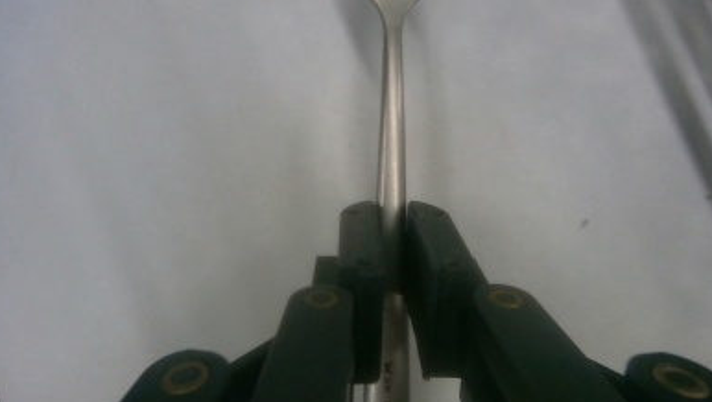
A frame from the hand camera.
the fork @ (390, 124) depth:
0.091 m
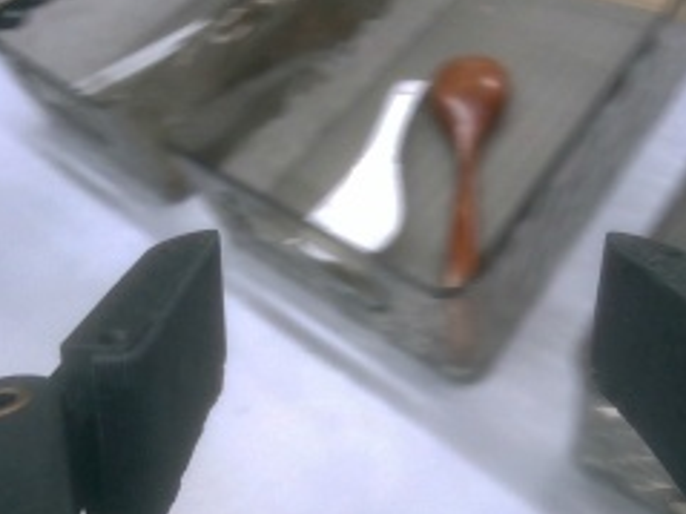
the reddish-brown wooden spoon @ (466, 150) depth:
0.302 m
